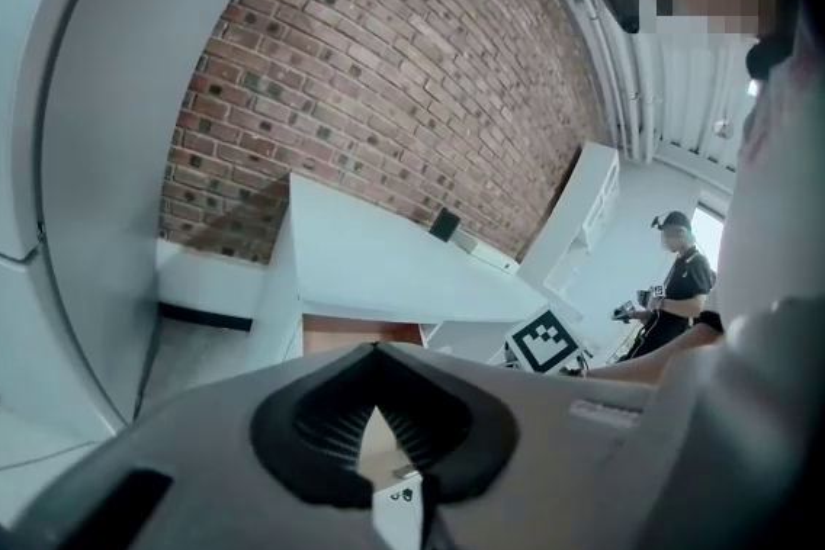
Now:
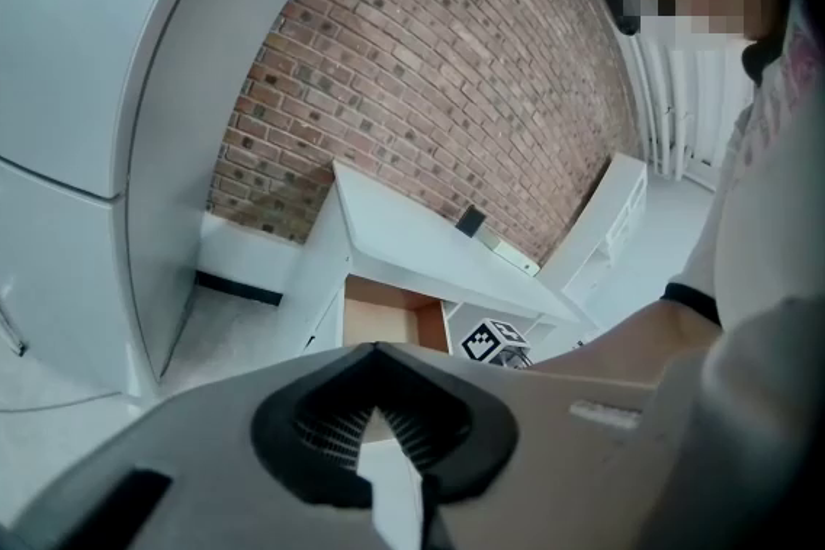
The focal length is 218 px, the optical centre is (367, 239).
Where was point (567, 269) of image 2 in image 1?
[546, 261]
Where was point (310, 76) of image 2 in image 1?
[257, 83]
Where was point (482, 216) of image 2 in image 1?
[457, 218]
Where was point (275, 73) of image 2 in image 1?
[219, 82]
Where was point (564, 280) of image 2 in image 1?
[545, 273]
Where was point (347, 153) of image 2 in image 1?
[306, 163]
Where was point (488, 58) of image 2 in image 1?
[452, 53]
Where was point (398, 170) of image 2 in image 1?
[363, 178]
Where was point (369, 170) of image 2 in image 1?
[331, 180]
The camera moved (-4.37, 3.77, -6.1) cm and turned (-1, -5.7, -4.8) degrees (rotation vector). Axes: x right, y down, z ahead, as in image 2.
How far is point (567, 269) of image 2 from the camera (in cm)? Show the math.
Same point in image 1: (546, 261)
Lens distortion: too large to triangulate
Depth ≈ 129.2 cm
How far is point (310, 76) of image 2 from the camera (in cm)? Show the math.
Same point in image 1: (257, 83)
Lens distortion: too large to triangulate
Depth ≈ 63.6 cm
